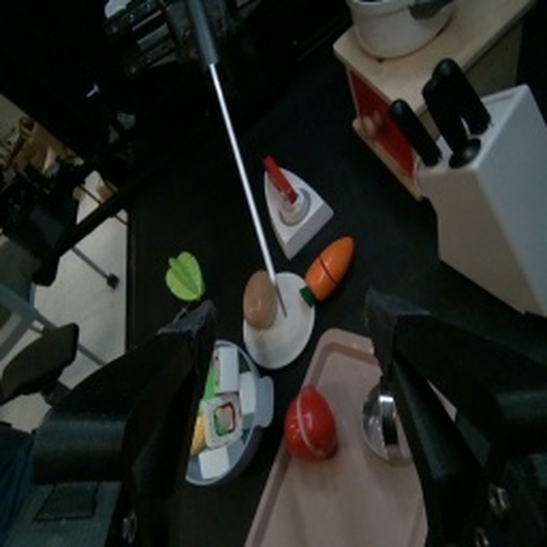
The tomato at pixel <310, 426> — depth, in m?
0.322
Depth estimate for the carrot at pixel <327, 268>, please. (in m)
0.401
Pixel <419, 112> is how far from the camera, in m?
0.327
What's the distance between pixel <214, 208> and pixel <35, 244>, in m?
0.402
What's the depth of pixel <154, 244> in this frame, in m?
0.628
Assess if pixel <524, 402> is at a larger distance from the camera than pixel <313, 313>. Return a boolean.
False
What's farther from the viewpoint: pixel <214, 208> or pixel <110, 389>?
pixel <214, 208>
